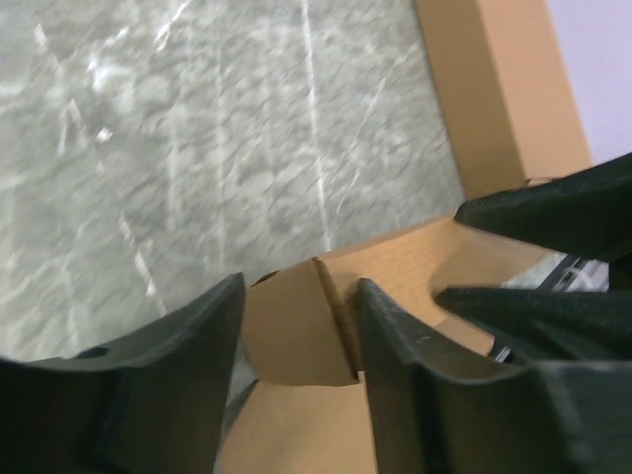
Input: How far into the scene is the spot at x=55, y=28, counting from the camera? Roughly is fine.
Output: 0.20m
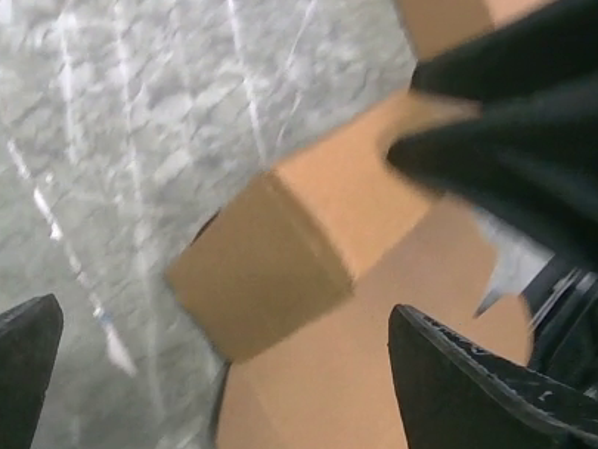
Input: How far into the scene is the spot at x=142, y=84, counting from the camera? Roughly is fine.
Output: 0.28m
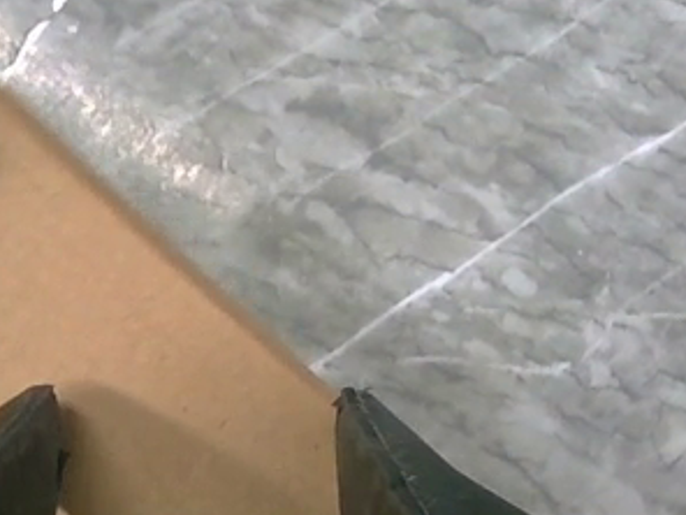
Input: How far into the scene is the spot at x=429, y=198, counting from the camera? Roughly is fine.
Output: 0.26m
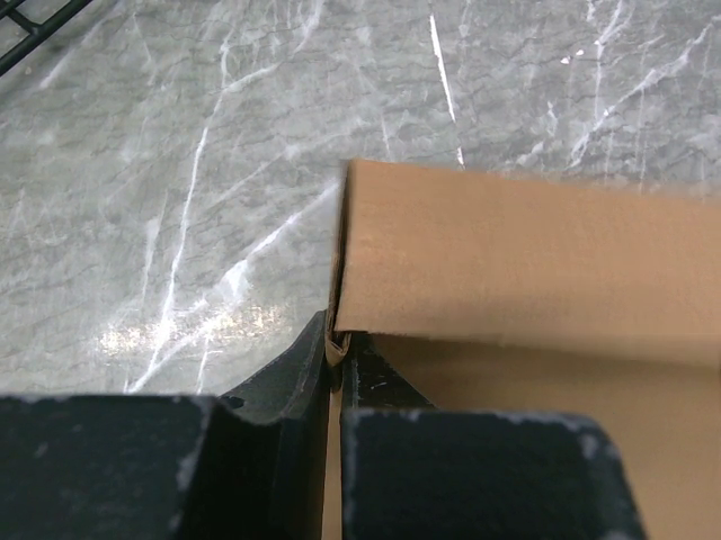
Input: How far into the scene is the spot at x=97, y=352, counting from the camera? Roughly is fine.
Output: 0.18m
